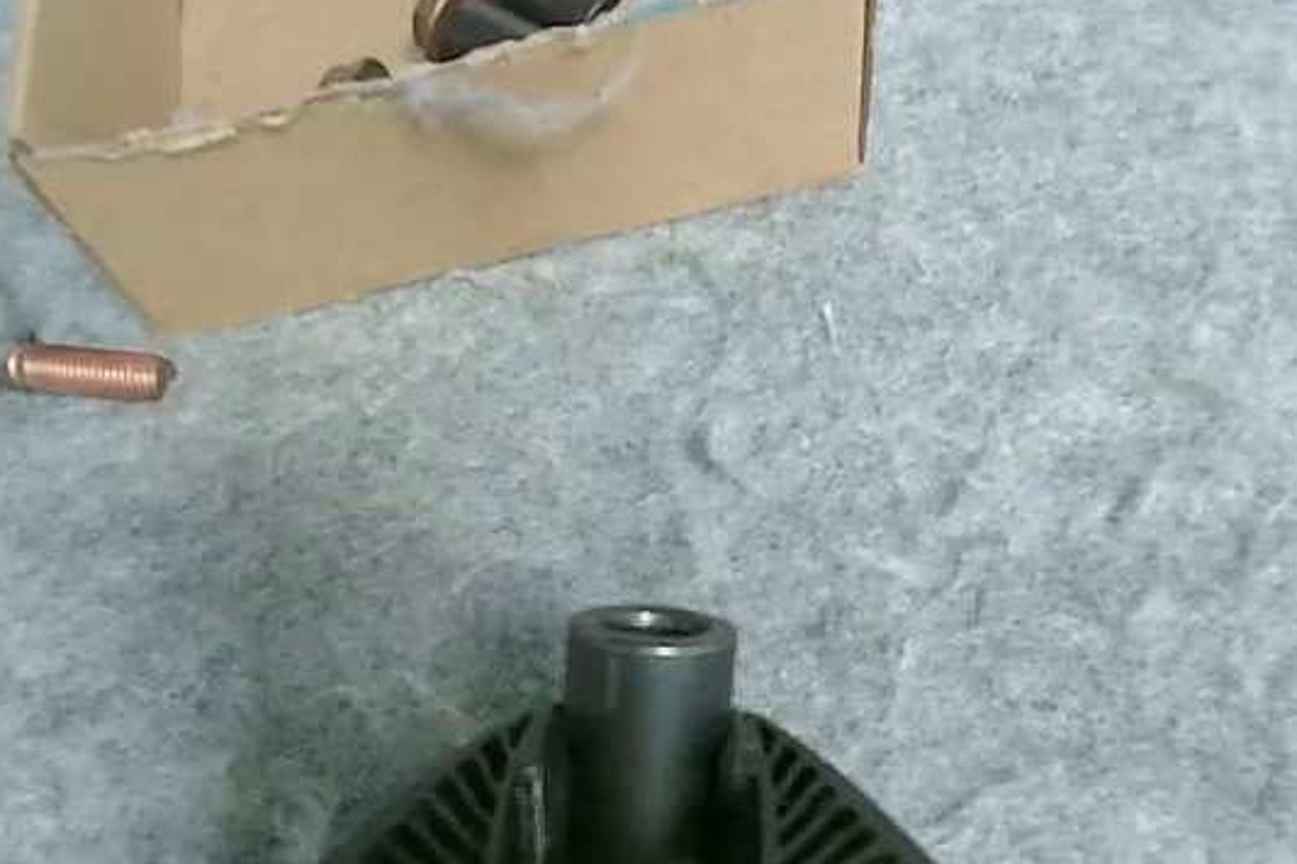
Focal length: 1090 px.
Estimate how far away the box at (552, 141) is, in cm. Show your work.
Actual span ≈ 15.3 cm
Edges: (8, 141), (865, 141)
Span in pixels = 865 - 8 = 857 px
Distance = focal length · actual span / span in pixels = 1090 · 15.3 / 857 = 19.5 cm
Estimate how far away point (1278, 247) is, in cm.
20.7
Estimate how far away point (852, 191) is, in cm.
22.6
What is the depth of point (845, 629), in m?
0.18
